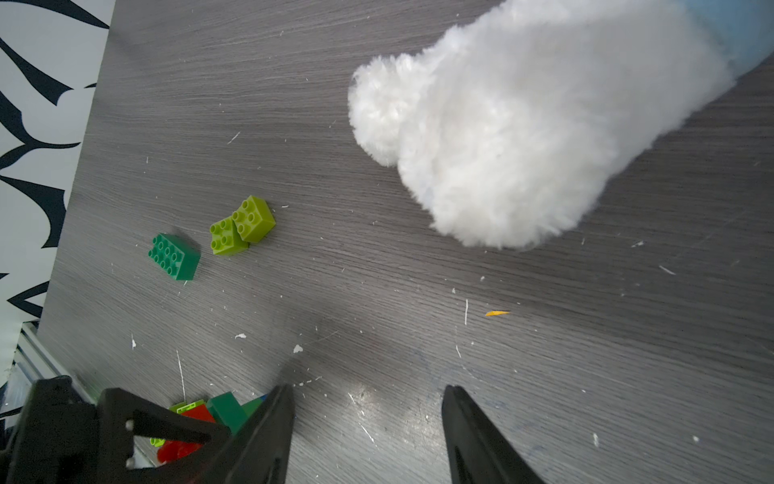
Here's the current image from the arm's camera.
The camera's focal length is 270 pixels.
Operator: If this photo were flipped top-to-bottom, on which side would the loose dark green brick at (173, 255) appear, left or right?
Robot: left
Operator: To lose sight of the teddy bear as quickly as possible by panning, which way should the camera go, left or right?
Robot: left
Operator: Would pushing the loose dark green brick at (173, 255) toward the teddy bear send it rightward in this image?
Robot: yes
